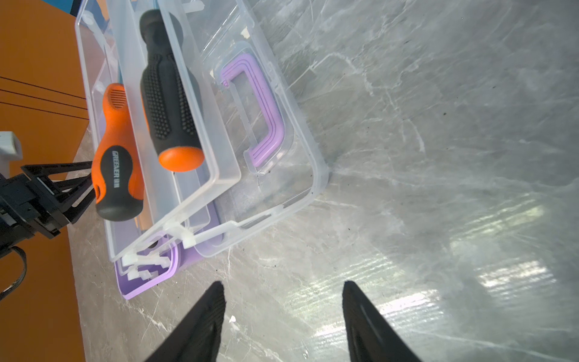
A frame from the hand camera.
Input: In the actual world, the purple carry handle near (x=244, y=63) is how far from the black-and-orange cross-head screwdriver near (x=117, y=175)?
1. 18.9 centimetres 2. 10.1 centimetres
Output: 1
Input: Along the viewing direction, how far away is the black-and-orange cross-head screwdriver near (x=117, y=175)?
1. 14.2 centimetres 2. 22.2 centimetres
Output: 1
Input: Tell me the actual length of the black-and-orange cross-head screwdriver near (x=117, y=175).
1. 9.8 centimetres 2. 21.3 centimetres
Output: 1
